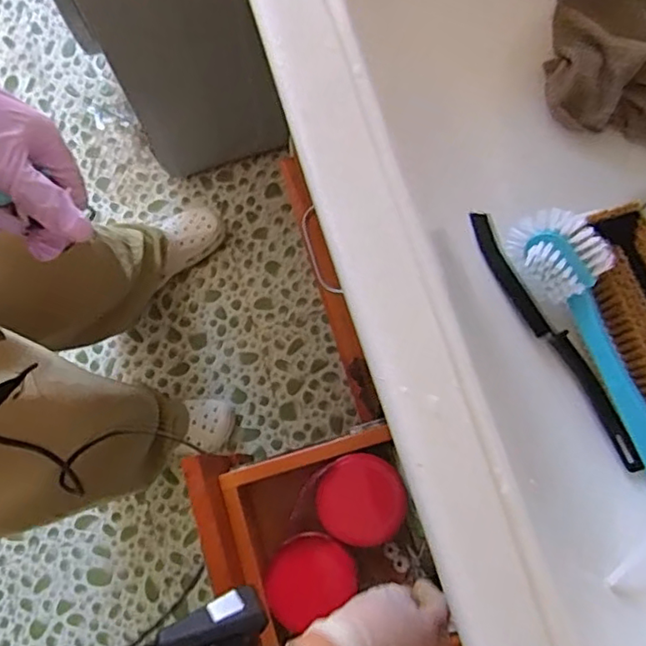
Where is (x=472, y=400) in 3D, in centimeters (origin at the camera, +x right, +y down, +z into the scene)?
(8.2, 4.3, 33.3)

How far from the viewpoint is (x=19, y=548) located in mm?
1113

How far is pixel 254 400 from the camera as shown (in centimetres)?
118.9

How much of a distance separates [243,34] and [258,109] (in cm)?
15.4

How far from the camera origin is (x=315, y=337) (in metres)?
1.215

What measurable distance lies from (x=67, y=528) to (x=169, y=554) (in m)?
0.206

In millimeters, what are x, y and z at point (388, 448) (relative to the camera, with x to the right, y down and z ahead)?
(59, 116, 552)

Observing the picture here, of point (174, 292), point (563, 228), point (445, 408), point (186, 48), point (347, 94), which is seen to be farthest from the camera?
point (174, 292)

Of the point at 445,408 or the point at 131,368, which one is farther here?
the point at 131,368

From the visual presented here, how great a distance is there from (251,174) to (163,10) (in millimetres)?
355

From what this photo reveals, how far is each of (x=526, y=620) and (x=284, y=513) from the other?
31.0 centimetres

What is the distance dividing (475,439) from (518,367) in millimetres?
103

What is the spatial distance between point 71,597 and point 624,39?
1195 mm

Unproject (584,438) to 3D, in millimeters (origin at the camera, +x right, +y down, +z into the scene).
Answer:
(176, 78, 410)

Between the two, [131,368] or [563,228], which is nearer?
[563,228]

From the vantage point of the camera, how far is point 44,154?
0.338m

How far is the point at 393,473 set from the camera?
0.550 meters

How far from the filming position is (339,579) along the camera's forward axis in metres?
0.529

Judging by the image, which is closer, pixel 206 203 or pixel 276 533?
pixel 276 533

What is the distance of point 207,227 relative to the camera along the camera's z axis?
4.002 feet

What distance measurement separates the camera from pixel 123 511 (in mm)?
1136

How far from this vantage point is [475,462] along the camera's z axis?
31.7cm

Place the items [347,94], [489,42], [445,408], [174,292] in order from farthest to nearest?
[174,292] > [489,42] > [347,94] > [445,408]
